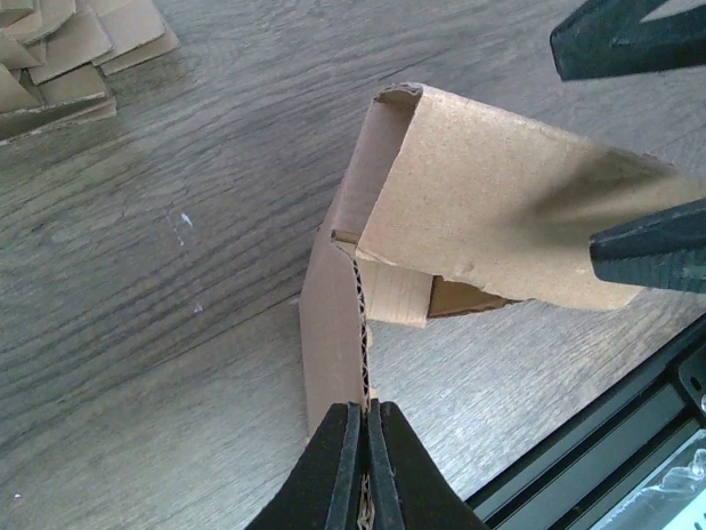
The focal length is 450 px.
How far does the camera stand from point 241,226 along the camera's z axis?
1.045 feet

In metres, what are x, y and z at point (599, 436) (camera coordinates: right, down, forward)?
(0.180, 0.125, 0.319)

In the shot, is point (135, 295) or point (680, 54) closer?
point (680, 54)

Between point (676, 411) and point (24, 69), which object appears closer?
point (24, 69)

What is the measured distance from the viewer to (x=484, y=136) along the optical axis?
0.101m

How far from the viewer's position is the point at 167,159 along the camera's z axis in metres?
0.322

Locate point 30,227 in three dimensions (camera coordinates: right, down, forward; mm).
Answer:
(-214, -25, 297)

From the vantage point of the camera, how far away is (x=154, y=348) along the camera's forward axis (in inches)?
11.42

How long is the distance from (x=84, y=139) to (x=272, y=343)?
0.642ft

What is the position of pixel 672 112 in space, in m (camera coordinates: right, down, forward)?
(0.297, -0.141, 0.405)

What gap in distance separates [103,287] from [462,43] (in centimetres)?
34.5

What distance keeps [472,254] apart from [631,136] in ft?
1.187

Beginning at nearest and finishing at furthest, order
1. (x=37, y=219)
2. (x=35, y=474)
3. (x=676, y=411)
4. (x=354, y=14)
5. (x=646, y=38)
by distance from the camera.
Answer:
(x=646, y=38) < (x=35, y=474) < (x=37, y=219) < (x=676, y=411) < (x=354, y=14)

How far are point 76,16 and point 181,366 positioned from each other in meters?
0.263

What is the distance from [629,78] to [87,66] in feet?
1.491

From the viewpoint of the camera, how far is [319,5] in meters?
0.375

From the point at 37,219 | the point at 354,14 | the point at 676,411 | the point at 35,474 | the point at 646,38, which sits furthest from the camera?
the point at 354,14

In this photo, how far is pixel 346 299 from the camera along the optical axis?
0.116m

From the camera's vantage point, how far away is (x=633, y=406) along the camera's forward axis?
12.95 inches

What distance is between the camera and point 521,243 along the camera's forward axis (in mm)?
120

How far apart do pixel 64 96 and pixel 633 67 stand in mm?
347

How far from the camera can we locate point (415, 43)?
1.245ft

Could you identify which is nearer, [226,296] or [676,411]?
[226,296]
